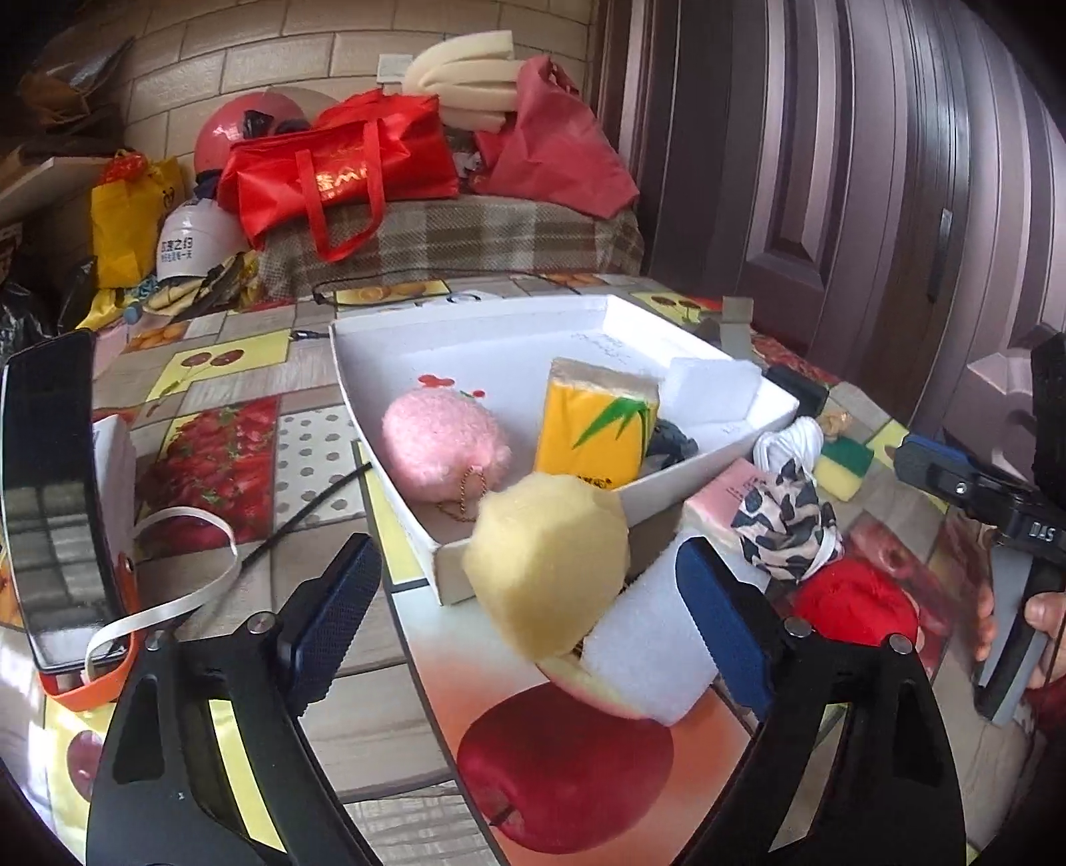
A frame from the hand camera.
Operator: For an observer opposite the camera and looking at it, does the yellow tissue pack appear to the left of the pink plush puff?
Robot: yes
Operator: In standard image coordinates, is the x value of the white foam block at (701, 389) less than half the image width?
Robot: no
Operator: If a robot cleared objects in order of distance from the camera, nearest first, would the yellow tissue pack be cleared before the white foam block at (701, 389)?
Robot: yes
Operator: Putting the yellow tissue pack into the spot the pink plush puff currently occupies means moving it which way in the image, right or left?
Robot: left
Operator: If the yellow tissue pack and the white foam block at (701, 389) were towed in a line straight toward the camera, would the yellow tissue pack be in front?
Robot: yes
